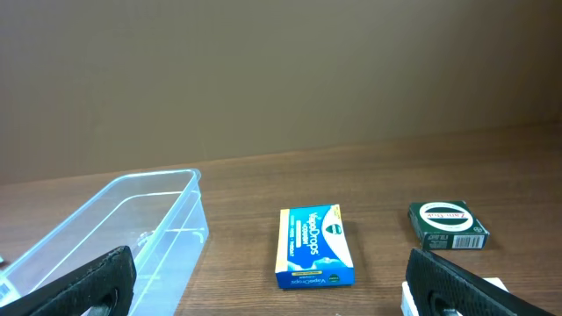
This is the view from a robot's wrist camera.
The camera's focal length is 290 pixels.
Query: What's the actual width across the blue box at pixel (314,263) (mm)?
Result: 76
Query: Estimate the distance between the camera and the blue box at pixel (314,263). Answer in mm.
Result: 295
